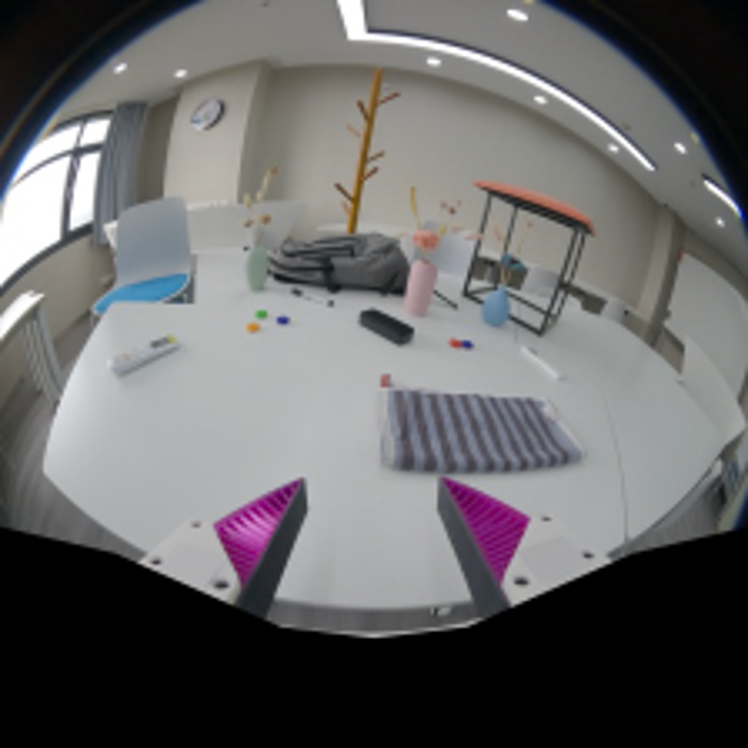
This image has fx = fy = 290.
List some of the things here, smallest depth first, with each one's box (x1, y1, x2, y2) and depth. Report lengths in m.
white remote control: [107, 334, 180, 377]; 0.395 m
striped cloth: [381, 387, 581, 474]; 0.421 m
black case: [361, 311, 414, 344]; 0.658 m
pink vase: [404, 260, 437, 317]; 0.746 m
green vase: [247, 244, 270, 291]; 0.751 m
blue vase: [481, 287, 511, 327]; 0.819 m
gray backpack: [270, 234, 411, 294]; 0.848 m
blue and white chair: [90, 197, 194, 317]; 0.962 m

